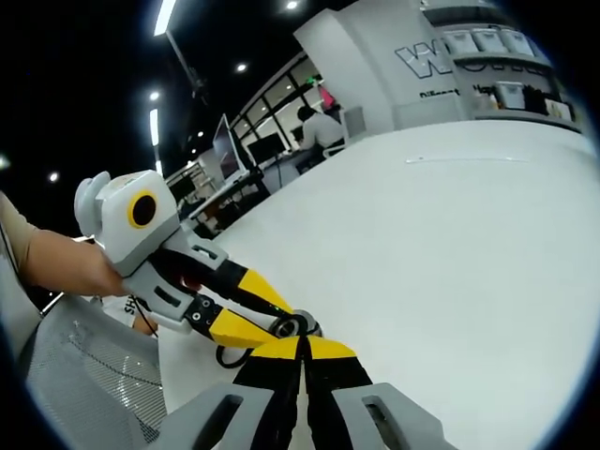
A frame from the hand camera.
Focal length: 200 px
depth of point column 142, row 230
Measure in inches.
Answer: 4.5 inches
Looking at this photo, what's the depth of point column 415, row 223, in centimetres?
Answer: 19.9 centimetres
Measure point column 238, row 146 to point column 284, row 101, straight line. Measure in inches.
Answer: 133.9 inches
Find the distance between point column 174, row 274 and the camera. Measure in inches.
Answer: 6.4 inches
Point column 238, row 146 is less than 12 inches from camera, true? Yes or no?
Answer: no
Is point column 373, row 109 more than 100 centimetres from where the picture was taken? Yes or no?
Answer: yes
